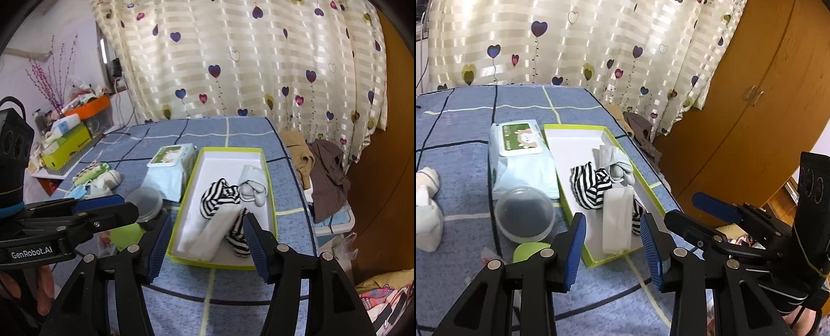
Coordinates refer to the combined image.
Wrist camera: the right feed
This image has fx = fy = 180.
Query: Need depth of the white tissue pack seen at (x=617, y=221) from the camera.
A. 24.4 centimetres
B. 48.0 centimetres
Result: A
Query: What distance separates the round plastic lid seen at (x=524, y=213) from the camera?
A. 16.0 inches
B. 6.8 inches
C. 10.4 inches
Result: B
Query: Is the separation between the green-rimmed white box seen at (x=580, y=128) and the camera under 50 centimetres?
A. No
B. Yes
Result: B
